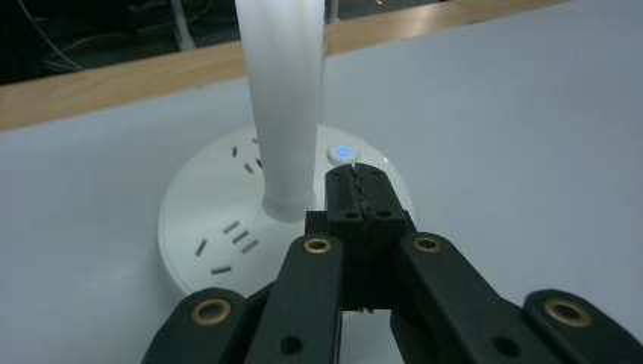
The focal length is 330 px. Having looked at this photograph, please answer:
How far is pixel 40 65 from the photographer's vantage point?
135.3 cm

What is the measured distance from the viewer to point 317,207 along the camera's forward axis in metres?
0.149

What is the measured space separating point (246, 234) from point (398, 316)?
0.265ft

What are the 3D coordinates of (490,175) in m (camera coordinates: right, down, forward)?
(0.109, -0.005, 0.211)

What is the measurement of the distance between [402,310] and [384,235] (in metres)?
0.017

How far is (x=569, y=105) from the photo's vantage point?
26.6 centimetres

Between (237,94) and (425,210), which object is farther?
(237,94)

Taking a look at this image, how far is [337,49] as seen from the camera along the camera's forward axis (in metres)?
0.326

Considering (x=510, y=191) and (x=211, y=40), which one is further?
(x=211, y=40)

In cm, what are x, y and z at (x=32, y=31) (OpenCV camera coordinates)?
(-120.2, -62.9, 136.1)

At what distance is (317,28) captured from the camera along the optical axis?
0.283 feet

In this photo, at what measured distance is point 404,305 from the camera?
0.073 metres

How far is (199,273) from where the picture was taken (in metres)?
0.129

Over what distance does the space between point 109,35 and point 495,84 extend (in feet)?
5.775

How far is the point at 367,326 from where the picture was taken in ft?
0.476

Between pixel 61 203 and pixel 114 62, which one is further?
pixel 114 62

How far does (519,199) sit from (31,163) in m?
0.298

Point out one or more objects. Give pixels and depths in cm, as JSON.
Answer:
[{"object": "small lit blue button", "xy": [341, 153], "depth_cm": 17.0}]
